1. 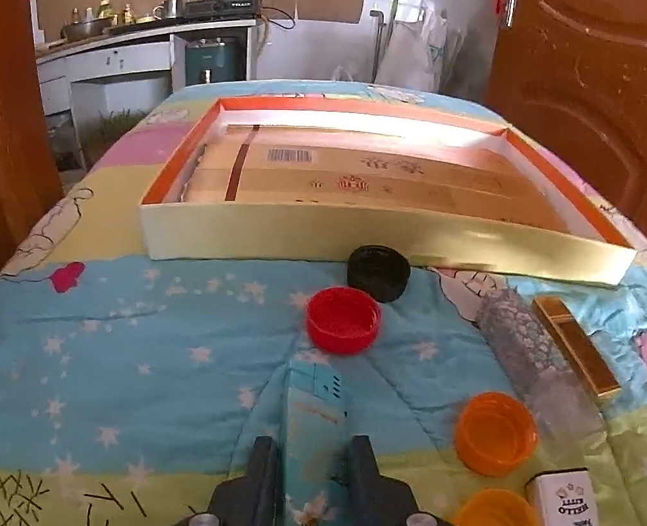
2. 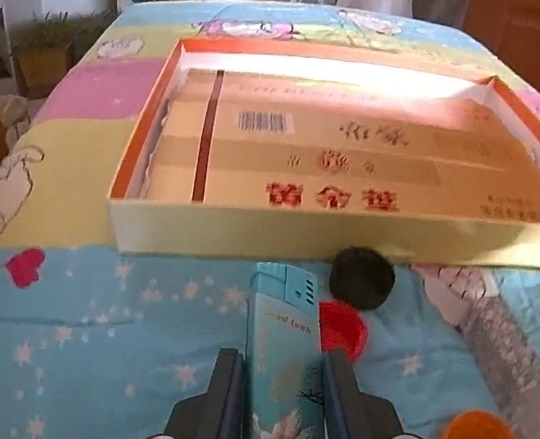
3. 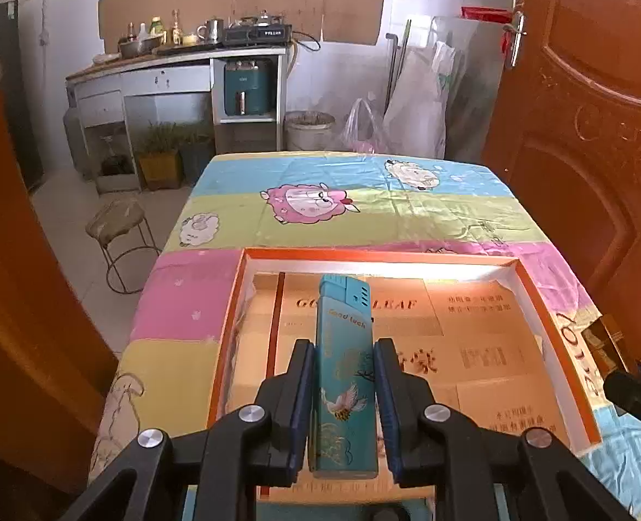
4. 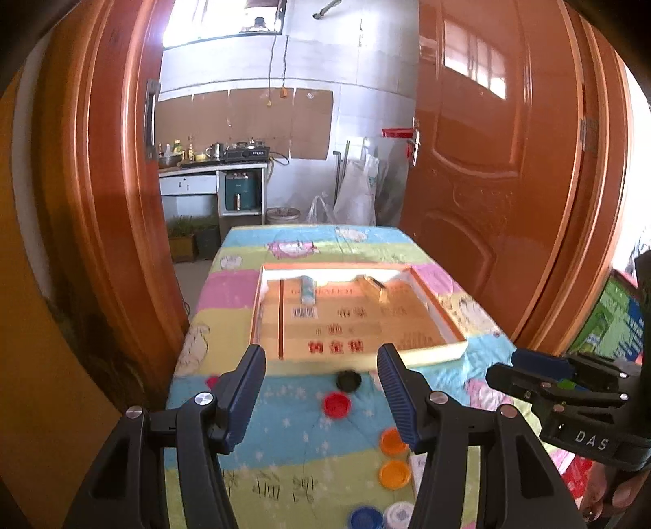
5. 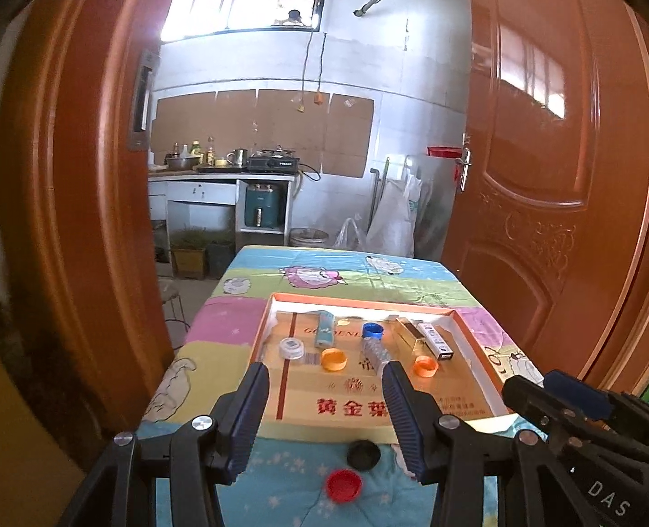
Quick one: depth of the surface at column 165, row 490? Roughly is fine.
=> 0.14 m
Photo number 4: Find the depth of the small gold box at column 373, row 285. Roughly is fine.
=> 0.45 m
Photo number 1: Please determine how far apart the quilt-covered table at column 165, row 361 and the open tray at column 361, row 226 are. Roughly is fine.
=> 0.11 m
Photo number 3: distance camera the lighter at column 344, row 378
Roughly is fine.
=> 0.11 m
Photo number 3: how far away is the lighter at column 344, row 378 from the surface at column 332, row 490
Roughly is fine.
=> 0.14 m
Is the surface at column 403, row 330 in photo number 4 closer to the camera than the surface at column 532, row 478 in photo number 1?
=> no
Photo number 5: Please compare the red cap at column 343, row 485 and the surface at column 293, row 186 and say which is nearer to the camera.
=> the red cap at column 343, row 485
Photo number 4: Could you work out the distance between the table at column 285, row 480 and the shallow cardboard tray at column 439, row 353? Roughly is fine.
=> 0.25 m
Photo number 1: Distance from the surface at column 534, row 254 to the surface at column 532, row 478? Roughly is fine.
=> 0.13 m
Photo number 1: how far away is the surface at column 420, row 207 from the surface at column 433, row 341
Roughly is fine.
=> 0.12 m
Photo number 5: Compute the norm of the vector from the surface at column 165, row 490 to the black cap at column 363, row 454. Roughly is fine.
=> 0.18 m
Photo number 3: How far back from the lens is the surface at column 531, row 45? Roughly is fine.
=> 0.65 m
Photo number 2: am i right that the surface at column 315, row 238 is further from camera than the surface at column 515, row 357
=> yes
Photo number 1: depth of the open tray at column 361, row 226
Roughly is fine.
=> 0.19 m
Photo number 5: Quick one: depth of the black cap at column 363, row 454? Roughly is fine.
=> 0.20 m
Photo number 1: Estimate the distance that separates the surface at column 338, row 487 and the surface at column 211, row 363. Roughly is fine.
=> 0.07 m
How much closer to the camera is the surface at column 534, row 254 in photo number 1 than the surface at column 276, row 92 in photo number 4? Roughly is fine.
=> 1.42 m
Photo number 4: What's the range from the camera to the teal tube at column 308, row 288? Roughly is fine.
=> 0.43 m
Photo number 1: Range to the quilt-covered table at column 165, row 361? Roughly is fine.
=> 0.14 m
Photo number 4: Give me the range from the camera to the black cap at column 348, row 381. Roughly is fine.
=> 0.28 m
